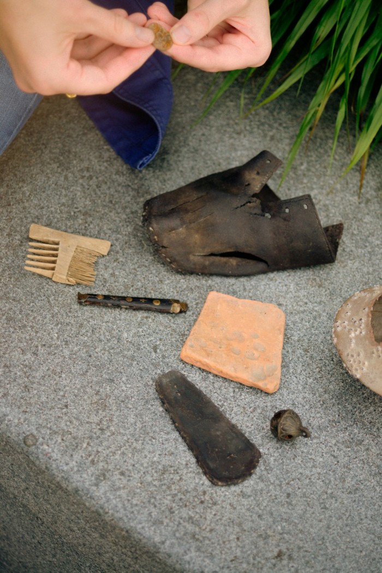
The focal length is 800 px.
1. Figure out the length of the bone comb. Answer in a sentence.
I make the bone comb about 8.0 centimetres.
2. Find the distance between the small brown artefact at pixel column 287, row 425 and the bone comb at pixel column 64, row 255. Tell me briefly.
Around 28.6 centimetres.
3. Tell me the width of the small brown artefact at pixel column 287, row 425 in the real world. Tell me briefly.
Somewhere near 2.8 centimetres.
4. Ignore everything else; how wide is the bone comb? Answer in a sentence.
I'd estimate 5.2 centimetres.
